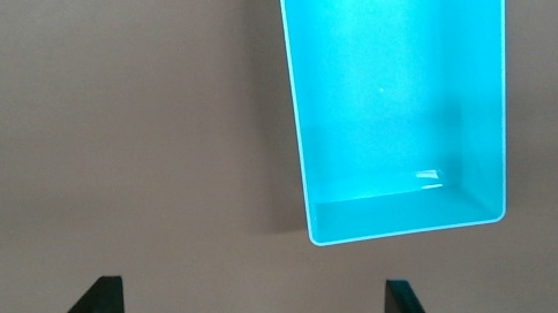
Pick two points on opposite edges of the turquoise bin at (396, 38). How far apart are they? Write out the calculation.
Actual size ≈ 25.6 cm
Edge pixels: (294, 108), (504, 83)
Size in the image = √((504 - 294)² + (108 - 83)²) = 211 px
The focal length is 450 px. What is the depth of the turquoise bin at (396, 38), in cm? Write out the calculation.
Depth = focal length × actual size / size in the image = 450 × 25.6 / 211 = 54.6 cm
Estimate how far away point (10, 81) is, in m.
0.58
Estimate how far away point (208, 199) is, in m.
0.63
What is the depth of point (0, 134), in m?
0.59
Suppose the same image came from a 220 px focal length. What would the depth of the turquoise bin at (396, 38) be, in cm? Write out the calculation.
Depth = focal length × actual size / size in the image = 220 × 25.6 / 211 = 26.7 cm
